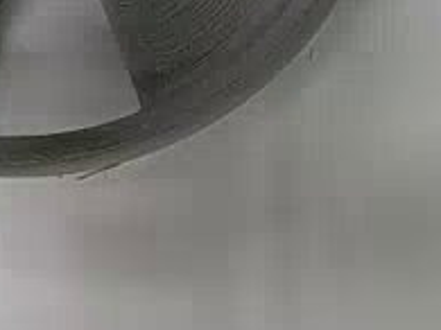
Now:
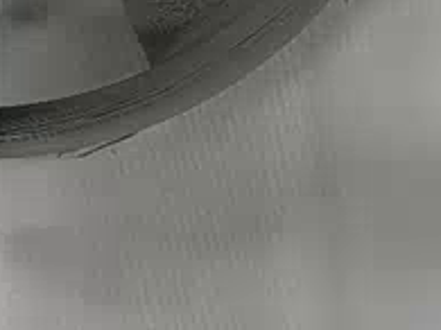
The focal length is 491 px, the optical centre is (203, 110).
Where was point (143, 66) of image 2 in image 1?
[136, 107]
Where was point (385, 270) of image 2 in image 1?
[335, 285]
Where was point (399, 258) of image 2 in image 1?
[347, 276]
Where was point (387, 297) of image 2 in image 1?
[335, 308]
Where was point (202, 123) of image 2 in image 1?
[186, 152]
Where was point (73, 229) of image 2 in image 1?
[73, 235]
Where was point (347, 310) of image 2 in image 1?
[300, 318]
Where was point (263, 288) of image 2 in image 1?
[230, 294]
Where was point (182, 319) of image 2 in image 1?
[160, 317]
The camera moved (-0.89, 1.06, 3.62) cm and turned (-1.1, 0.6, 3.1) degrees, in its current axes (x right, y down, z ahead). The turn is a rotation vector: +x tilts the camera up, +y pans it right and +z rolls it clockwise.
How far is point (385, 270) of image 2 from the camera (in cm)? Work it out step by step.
Same point in image 1: (335, 285)
Lens distortion: small
Corrected for the turn = (335, 285) rotated by (1.1, -0.6, -3.1) degrees = (338, 267)
Parallax in x = 338 − 385 = -47 px
Pixels from centre = 338 − 203 = 135 px
Depth = (focal length × move right − pixels from centre × move ahead) ÷ parallax = (491 × (-0.89) − 135 × 3.62) ÷ (-47) = (-436.99 − 488.7) ÷ (-47) = -925.69 ÷ (-47) = 19.7 cm
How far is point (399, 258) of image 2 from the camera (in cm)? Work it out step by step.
Same point in image 1: (347, 276)
Lens distortion: small
Corrected for the turn = (347, 276) rotated by (1.1, -0.6, -3.1) degrees = (349, 257)
Parallax in x = 349 − 399 = -50 px
Pixels from centre = 349 − 203 = 146 px
Depth = (focal length × move right − pixels from centre × move ahead) ÷ parallax = (491 × (-0.89) − 146 × 3.62) ÷ (-50) = (-436.99 − 528.52) ÷ (-50) = -965.51 ÷ (-50) = 19.3 cm
